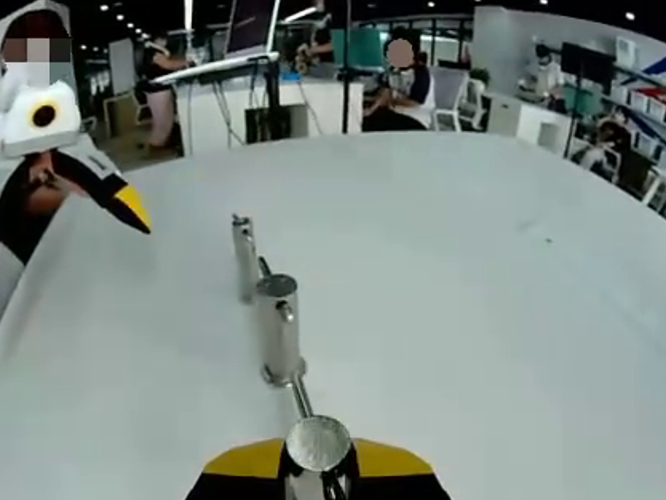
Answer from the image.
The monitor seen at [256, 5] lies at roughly 65.6 cm from the camera.
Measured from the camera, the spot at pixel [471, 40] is 422.4 cm away.
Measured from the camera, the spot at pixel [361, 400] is 17.4 cm away.
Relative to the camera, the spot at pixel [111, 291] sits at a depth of 24.4 cm.
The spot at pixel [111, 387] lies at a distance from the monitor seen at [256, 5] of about 84.7 cm.
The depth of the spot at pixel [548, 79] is 308.7 cm.
